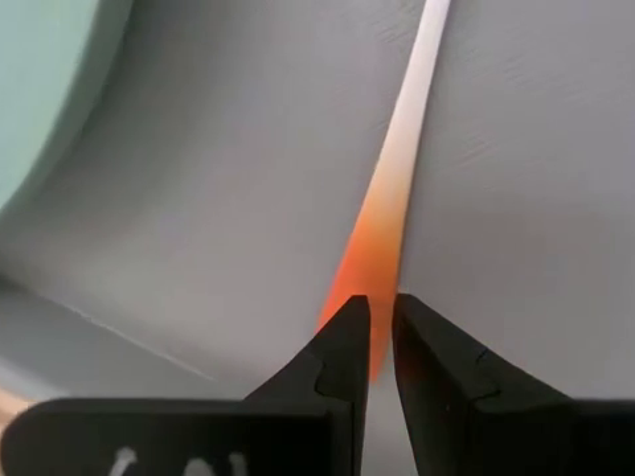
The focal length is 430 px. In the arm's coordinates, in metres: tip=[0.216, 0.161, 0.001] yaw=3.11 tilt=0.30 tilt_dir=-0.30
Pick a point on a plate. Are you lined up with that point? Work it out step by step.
Plate: at (12, 57)
Where the gripper would land: (389, 299)
Error right in the picture: about -0.107 m
Error up in the picture: about 0.065 m
Picture right, in the arm's axes = (cos(yaw), sin(yaw)) = (cos(3.11), sin(3.11)) = (-1.000, 0.032)
Picture up, in the arm's axes = (-sin(yaw), cos(yaw)) = (-0.032, -1.000)
Move = error right * picture right + error up * picture up = -0.107 * (-1.000, 0.032) + 0.065 * (-0.032, -1.000) = (0.105, -0.068) m
Goal = tip + move = (0.216, 0.161) + (0.105, -0.068) = (0.321, 0.093) m
Distance to move = sqrt(0.105^2 + (-0.068)^2) = 0.125 m
Lined up (within 0.02 m)? 0.125 >= 0.02, so no
